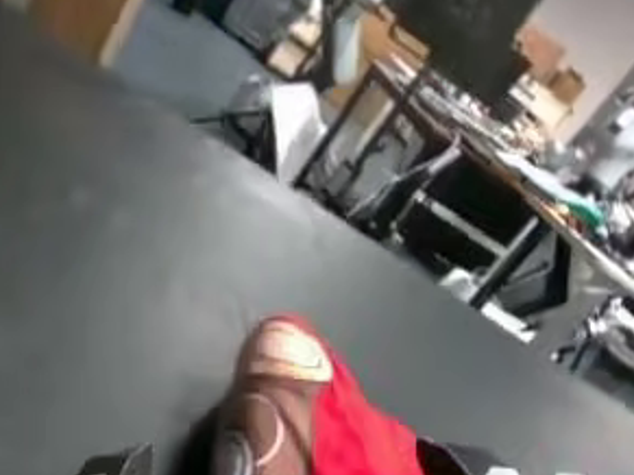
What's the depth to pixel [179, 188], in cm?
44.2 cm.
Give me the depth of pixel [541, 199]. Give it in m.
1.891 m.
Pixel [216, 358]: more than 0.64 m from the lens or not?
No.
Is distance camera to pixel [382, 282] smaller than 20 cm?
No.
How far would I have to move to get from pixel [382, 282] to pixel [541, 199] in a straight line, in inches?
57.2 in.
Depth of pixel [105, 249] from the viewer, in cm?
32.7 cm.
